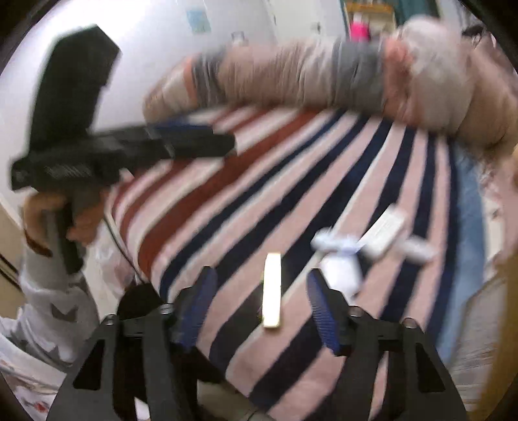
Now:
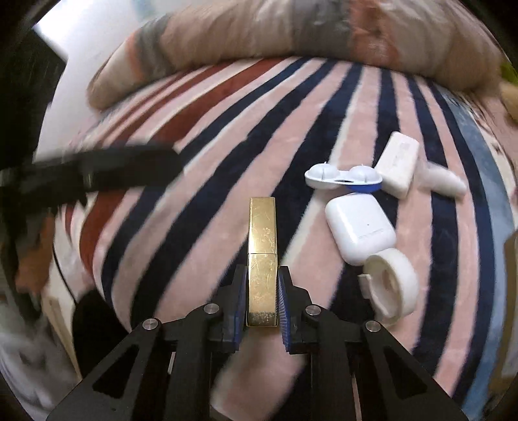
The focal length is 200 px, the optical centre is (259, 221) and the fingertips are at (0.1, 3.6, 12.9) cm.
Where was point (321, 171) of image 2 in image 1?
[323, 239]
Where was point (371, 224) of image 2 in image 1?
[346, 277]
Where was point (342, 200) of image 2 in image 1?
[332, 258]
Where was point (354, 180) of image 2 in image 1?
[341, 247]
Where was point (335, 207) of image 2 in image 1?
[324, 264]
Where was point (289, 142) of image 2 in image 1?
[310, 208]
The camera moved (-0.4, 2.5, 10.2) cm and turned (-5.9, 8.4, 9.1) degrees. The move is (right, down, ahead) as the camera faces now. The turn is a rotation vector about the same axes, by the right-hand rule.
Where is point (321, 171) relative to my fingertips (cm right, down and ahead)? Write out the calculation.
In image 1: (323, 239)
Lens distortion: too large to triangulate
Depth ~ 14.8 cm
Right of the camera ~ 4.9 cm
Down from the camera ~ -3.9 cm
Offset = (right, down, depth) - fingertips = (4.9, -3.9, 14.8) - (0.1, 3.6, 12.9) = (4.8, -7.5, 1.9) cm
Would the fingertips close on that exact spot? no
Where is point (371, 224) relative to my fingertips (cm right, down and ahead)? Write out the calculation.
In image 1: (346, 277)
Lens distortion: large, but it mostly cancels out here
Without the rotation = (346, 277) rotated by (5.9, -8.4, -9.1) degrees = (317, 242)
Shift in x = 317 - 371 = -54 px
Pixels from centre = 317 - 259 = 58 px
Depth = (focal length * move right - pixels from centre * move ahead) / shift = (200 * (-0.4) - 58 * 10.2) / (-54) = (-80 - 591.6) / (-54) = -671.6 / (-54) = 12.4 cm
Right of the camera ~ 7.9 cm
Down from the camera ~ 0.2 cm
Offset = (right, down, depth) - fingertips = (7.9, 0.2, 12.4) - (0.1, 3.6, 12.9) = (7.8, -3.4, -0.5) cm
Would the fingertips close on that exact spot? no
